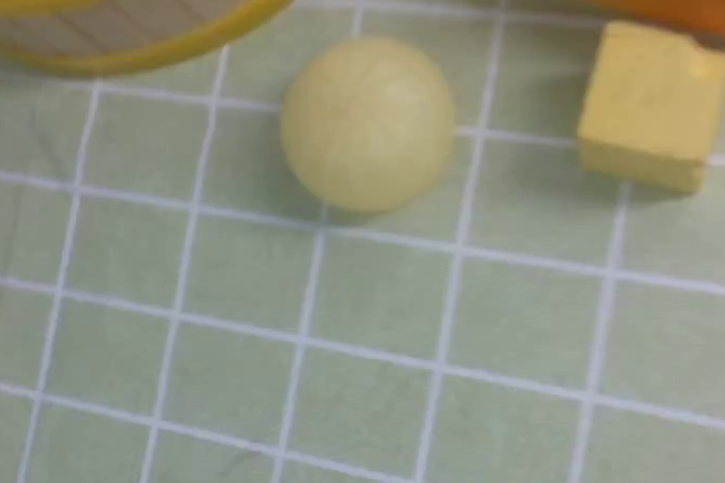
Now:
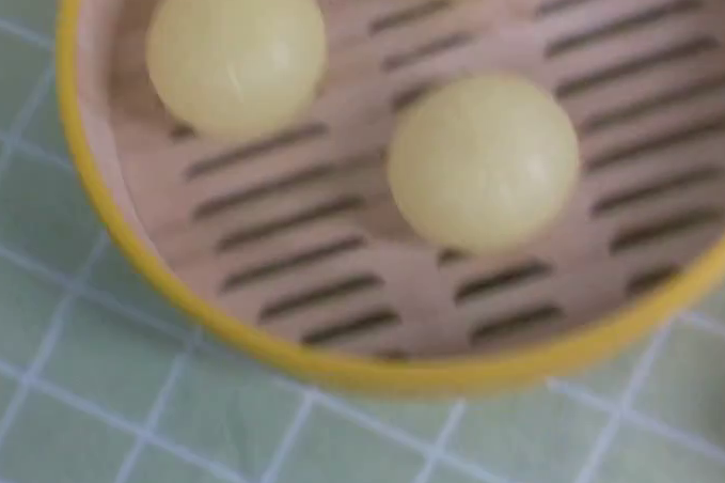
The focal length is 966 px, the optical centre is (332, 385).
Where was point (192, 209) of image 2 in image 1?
out of view
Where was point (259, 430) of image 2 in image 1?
[63, 133]
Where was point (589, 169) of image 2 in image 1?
out of view
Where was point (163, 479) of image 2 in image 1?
out of view
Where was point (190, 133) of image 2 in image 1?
out of view
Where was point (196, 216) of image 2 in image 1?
out of view
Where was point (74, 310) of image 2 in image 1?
out of view
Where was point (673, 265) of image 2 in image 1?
out of view
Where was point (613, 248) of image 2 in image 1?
out of view
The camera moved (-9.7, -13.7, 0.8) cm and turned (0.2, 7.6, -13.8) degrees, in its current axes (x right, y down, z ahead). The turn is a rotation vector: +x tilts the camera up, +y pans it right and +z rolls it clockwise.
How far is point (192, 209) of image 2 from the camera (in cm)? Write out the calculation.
In image 1: out of view, so can't triangulate
Depth ≈ 32.4 cm
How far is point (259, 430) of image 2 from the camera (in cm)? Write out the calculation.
In image 1: (63, 133)
Lens distortion: small
Without the rotation = (63, 133) rotated by (-0.2, -7.6, 13.8) degrees = (-8, 51)
Parallax in y = 51 - 430 = -379 px
Pixels from centre = 51 - 385 = -334 px
Depth = (focal length * move down - pixels from centre * move ahead) / parallax = (966 * (-13.7) - (-334) * 0.8) / (-379) = (-13234.2 - (-267.2)) / (-379) = -12967 / (-379) = 34.2 cm
